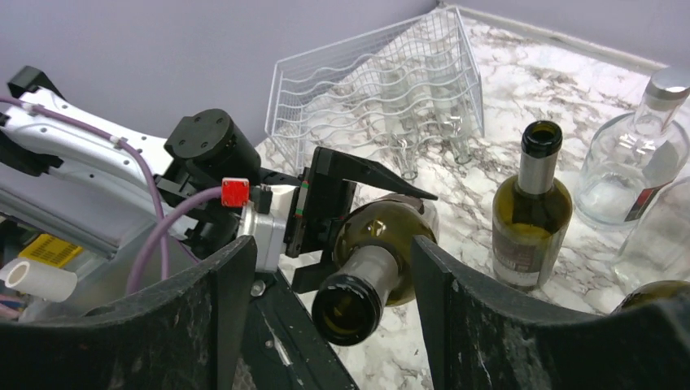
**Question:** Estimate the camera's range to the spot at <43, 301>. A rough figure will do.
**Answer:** 79 cm

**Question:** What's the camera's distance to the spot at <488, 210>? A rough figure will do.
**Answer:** 57 cm

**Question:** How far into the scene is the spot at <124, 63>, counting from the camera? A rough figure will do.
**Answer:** 64 cm

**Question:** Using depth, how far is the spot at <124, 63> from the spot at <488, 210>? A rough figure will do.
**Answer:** 69 cm

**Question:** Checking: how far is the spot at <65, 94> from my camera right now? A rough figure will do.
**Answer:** 61 cm

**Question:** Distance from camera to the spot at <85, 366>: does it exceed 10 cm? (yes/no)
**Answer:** no

